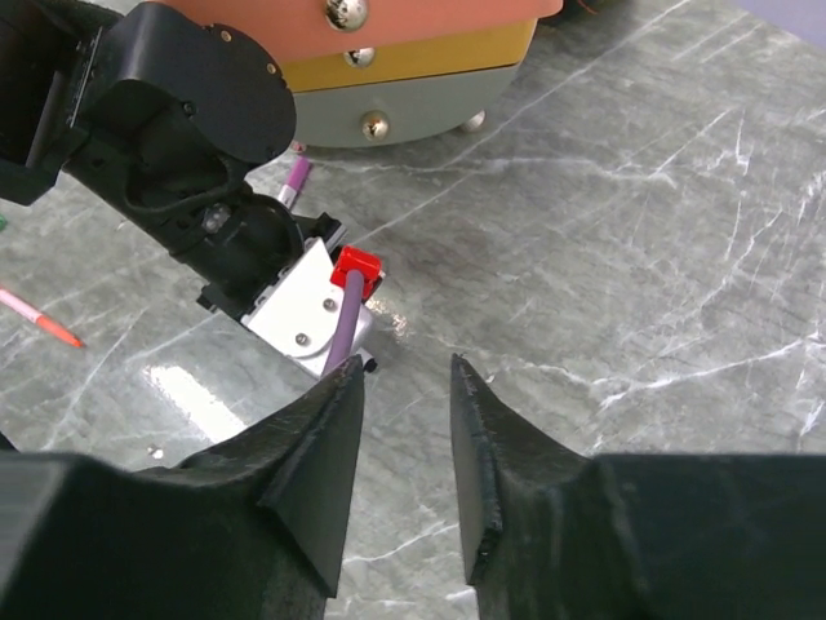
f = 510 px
**Am I closer to the red pen at (x=23, y=306) or to the metal knob at (x=351, y=22)?**
the metal knob

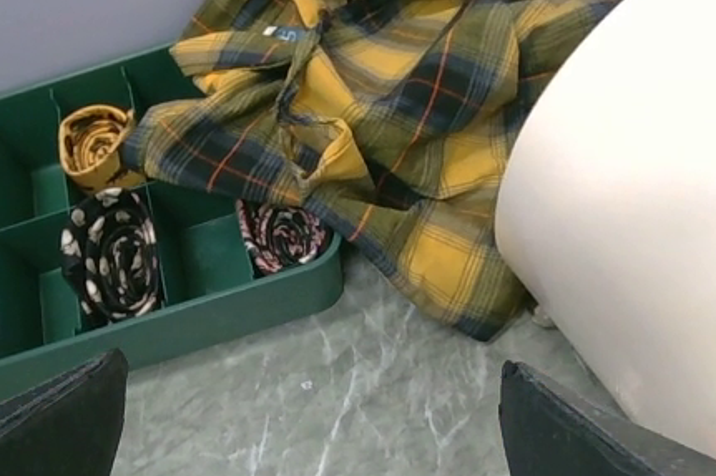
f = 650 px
**Am I closer to the dark green divided tray at (x=218, y=301) or to the yellow-and-black plaid cloth at (x=369, y=67)?**
the dark green divided tray

